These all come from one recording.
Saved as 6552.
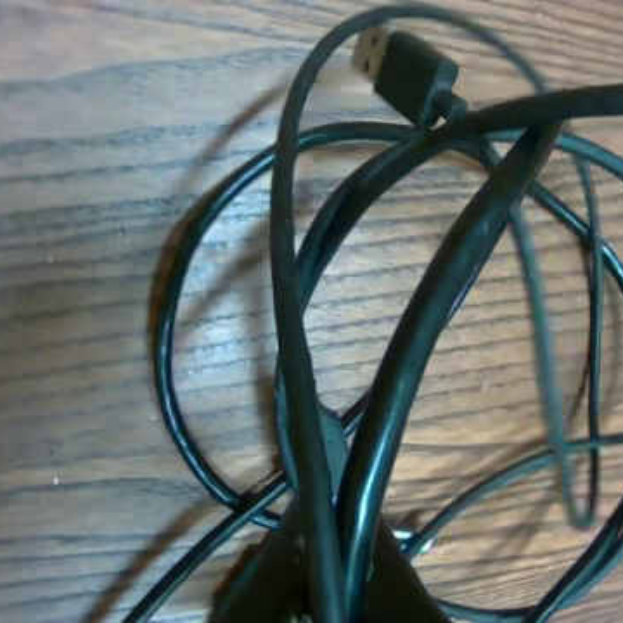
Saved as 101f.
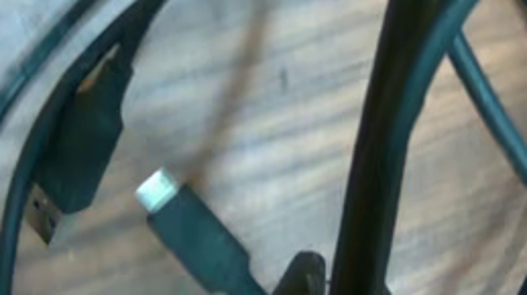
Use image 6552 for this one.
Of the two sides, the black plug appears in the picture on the right.
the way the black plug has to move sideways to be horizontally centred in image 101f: right.
